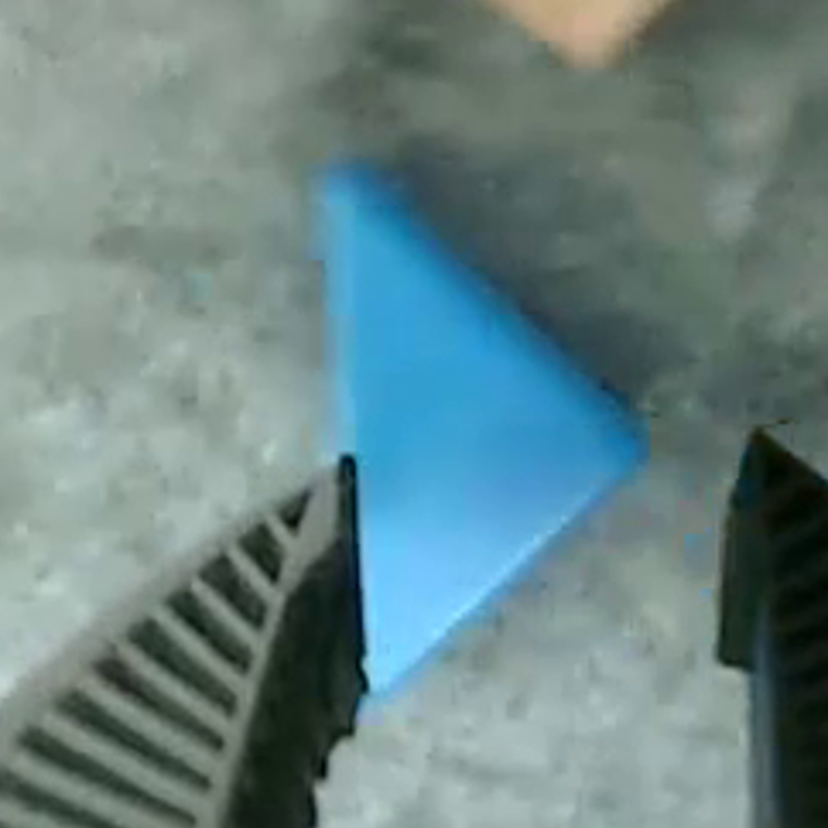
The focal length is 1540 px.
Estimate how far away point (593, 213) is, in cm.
13.0
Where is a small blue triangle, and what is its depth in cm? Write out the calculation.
Pixel: (453, 436)
Endpoints: (337, 435), (615, 397)
Apparent span = sqrt((615 - 337)^2 + (435 - 397)^2) = 281 px
True span ≈ 2.3 cm
Distance from the camera = focal length * true span / apparent span = 1540 * 2.3 / 281 = 12.6 cm
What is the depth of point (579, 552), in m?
0.139
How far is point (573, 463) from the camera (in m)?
0.126
